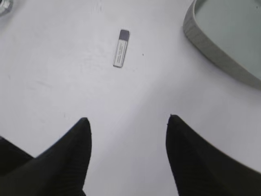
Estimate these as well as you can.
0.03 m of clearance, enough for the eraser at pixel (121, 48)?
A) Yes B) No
A
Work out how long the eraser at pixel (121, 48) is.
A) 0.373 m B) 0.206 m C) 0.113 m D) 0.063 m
D
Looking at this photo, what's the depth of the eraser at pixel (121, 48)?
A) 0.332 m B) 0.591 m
A
